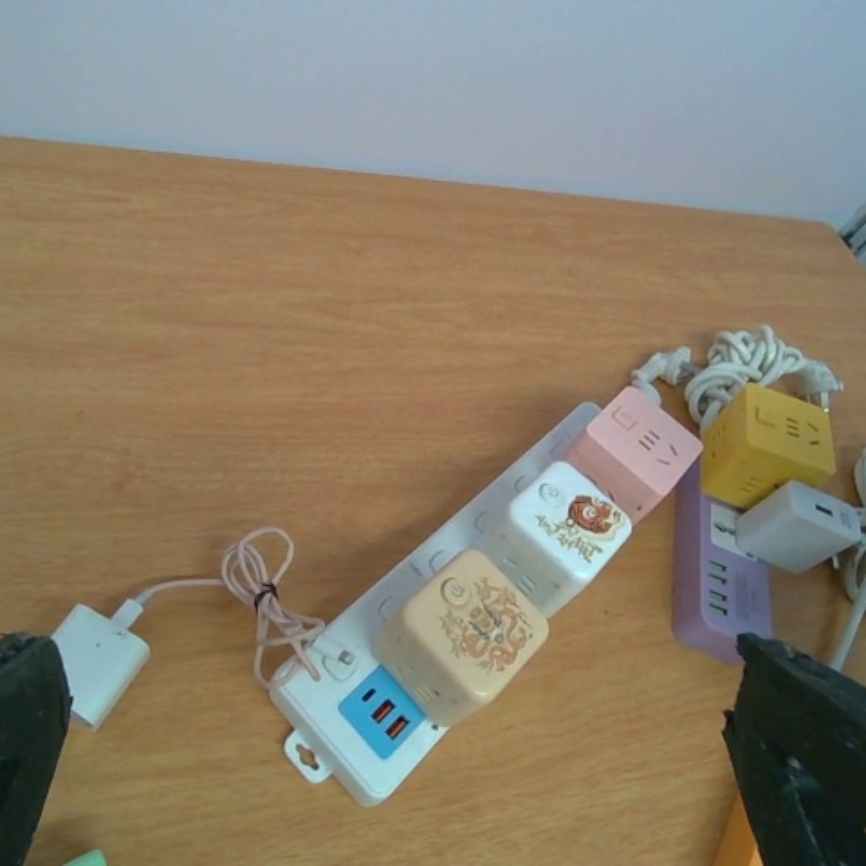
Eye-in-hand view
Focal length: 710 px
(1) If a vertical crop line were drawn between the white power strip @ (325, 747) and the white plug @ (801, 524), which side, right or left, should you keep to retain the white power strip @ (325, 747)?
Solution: Left
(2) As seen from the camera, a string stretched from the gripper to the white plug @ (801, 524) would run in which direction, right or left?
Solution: Right
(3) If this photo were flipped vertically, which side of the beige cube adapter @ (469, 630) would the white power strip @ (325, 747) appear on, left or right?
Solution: Left
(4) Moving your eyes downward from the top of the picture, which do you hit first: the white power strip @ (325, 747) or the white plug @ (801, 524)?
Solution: The white plug
